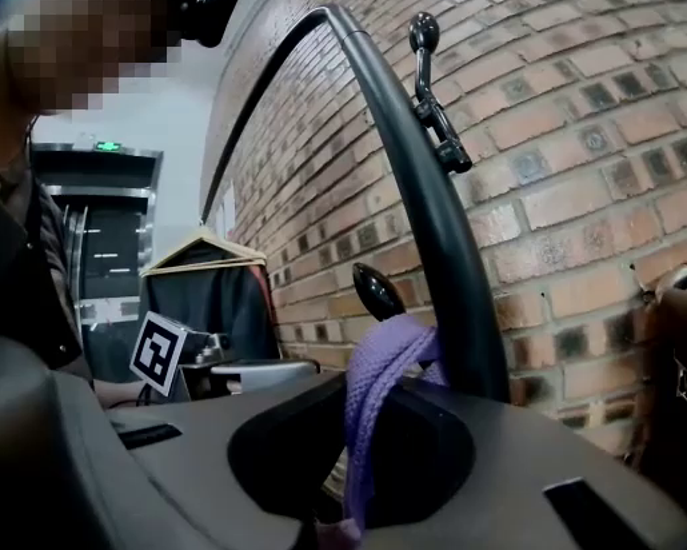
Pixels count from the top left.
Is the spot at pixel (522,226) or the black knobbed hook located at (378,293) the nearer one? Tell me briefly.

The black knobbed hook located at (378,293), it seems.

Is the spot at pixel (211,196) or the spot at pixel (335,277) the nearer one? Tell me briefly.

The spot at pixel (335,277), it seems.

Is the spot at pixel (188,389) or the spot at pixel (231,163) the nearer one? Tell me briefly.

The spot at pixel (188,389), it seems.

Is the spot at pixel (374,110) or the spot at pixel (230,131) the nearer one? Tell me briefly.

The spot at pixel (374,110), it seems.

